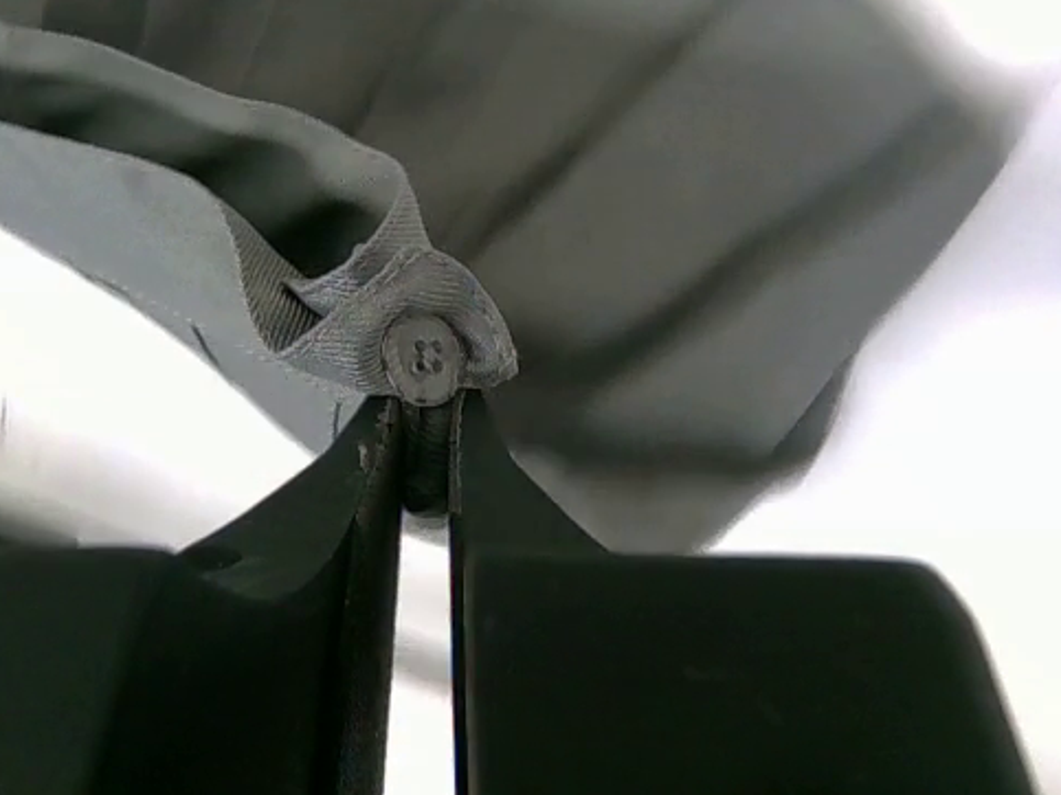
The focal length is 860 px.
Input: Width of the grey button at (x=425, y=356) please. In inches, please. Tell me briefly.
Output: The span of the grey button at (x=425, y=356) from edge to edge is 0.5 inches.
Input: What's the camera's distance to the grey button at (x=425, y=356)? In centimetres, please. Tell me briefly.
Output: The z-distance from the camera to the grey button at (x=425, y=356) is 13.4 centimetres.
